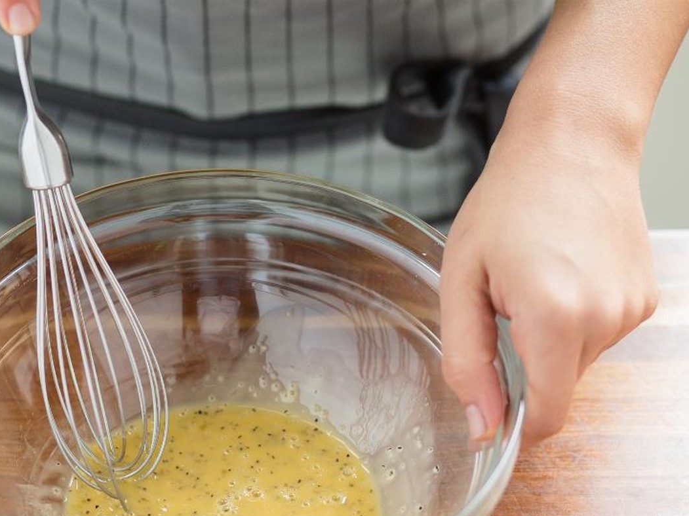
I'd like the distance from the camera to the yellow batter. Tell me briefly.
Roughly 72.8 centimetres from the viewpoint.
need distance the yellow batter @ column 230, row 512 to the whisk @ column 84, row 324
Tell me briefly.
Just about 11.4 centimetres.
how far away is the whisk @ column 84, row 324 from the camera in this shot
Answer in a sentence.
It's roughly 77.5 centimetres from the lens.
